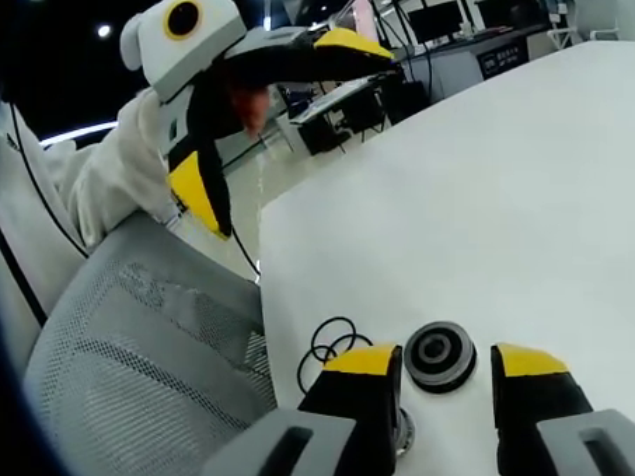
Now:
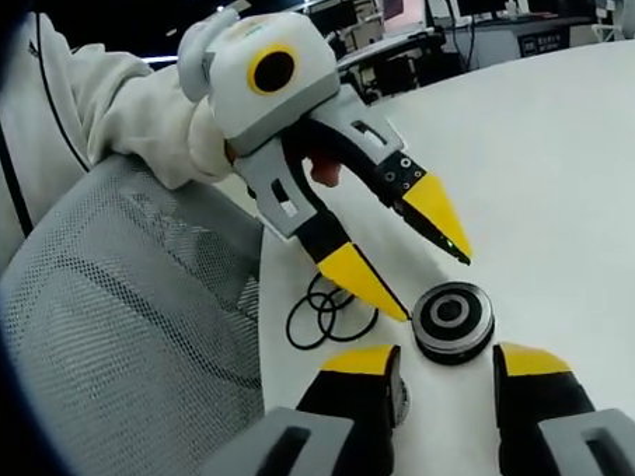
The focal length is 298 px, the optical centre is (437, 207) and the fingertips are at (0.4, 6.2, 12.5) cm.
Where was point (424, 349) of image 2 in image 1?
[416, 382]
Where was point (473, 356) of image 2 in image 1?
[461, 383]
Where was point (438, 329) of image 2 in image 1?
[426, 365]
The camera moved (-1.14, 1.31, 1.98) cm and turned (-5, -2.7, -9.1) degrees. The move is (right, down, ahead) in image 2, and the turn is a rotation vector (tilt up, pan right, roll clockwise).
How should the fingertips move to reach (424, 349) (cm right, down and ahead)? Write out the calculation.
Same point in image 1: (416, 382)
Lens distortion: too large to triangulate
Depth by eye ≈ 13.8 cm
Right of the camera ≈ -0.7 cm
Down from the camera ≈ 7.1 cm
Offset = (right, down, depth) - fingertips = (-0.7, 7.1, 13.8) - (0.4, 6.2, 12.5) = (-1.1, 0.9, 1.3) cm
Would closing now pinch that exact spot? maybe
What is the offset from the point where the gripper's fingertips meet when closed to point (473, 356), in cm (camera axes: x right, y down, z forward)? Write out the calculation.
Same point in image 1: (461, 383)
Lens distortion: too large to triangulate
Depth by eye ≈ 13.3 cm
Right of the camera ≈ 1.8 cm
Down from the camera ≈ 7.3 cm
Offset = (right, down, depth) - fingertips = (1.8, 7.3, 13.3) - (0.4, 6.2, 12.5) = (1.4, 1.1, 0.8) cm
Would closing now pinch that exact spot? maybe
